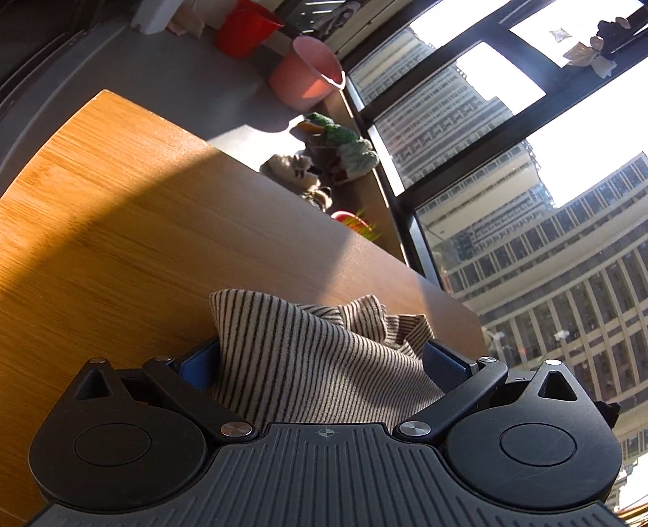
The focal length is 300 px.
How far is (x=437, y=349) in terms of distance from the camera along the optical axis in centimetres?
12.2

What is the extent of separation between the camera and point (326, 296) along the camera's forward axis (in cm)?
23.2

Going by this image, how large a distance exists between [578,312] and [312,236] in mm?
1018

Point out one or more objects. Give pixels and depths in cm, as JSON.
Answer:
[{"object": "wooden table", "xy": [101, 243], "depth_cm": 12.7}]

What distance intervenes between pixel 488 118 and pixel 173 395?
1469 mm

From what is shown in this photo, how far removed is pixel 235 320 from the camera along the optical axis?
13.3 cm

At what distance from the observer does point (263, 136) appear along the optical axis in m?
1.26

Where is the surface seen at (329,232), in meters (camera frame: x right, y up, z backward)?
(0.003, 0.033, -0.273)

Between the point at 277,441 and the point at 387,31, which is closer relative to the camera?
the point at 277,441

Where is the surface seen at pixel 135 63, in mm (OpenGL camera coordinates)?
(-802, 869, -861)

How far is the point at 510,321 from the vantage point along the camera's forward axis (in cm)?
94.2

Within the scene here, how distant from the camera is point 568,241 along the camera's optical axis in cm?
82.1

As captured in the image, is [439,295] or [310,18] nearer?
[439,295]

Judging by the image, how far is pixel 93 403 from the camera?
0.190 feet

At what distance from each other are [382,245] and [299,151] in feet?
2.03

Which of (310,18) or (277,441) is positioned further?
(310,18)

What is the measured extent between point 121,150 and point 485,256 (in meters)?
1.19

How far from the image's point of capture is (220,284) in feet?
0.56
